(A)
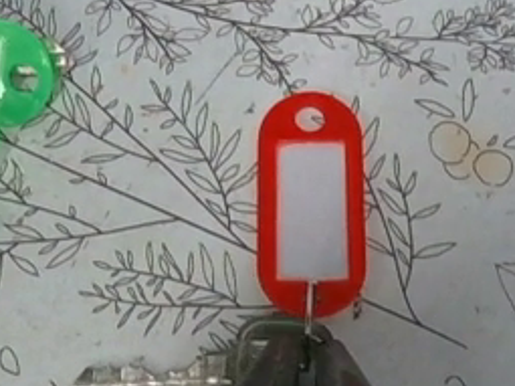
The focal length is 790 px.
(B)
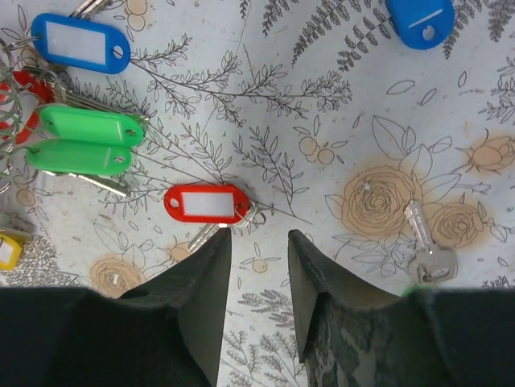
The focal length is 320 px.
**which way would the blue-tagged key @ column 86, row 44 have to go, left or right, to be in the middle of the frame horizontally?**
Right

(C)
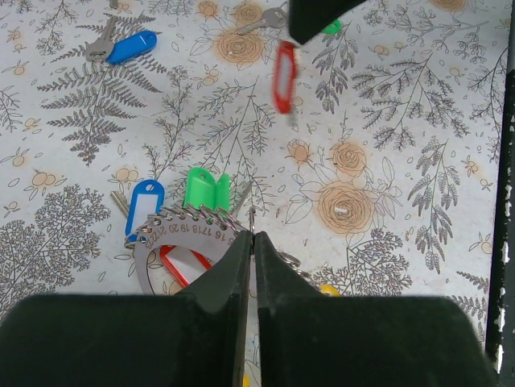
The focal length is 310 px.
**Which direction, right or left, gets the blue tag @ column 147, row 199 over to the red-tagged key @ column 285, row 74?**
Right

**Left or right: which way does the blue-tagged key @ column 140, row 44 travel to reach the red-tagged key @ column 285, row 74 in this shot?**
Right

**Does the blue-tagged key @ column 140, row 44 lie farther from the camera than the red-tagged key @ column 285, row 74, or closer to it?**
Farther

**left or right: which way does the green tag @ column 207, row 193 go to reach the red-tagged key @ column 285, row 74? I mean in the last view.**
Right

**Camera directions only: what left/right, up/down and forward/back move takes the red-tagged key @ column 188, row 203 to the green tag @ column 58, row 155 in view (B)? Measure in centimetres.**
6.1 cm to the left; 2.5 cm up; 2.2 cm back

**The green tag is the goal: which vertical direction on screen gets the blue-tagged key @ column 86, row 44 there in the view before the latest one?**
Down

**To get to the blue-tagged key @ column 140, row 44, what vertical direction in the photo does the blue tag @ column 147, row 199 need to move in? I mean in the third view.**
Up

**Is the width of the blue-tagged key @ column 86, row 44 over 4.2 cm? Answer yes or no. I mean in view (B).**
No

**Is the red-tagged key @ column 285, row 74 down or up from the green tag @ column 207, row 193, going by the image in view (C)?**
Up

